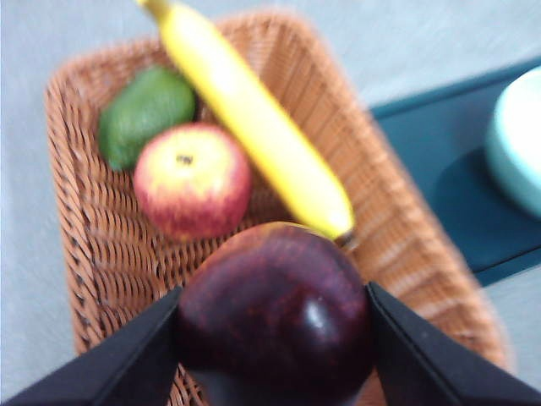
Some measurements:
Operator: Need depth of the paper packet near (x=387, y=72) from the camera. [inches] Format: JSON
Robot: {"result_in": null}
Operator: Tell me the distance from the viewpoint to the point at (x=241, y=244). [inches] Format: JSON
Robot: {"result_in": 4.1}
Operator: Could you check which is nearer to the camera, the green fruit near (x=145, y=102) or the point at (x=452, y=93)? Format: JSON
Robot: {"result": "green fruit near (x=145, y=102)"}
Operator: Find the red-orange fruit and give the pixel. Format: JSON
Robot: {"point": [193, 178]}
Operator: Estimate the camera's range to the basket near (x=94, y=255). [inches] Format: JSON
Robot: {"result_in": 8.4}
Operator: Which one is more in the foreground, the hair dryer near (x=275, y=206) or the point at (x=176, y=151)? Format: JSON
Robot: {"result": null}
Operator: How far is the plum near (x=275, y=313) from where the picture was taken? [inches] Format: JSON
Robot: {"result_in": 3.4}
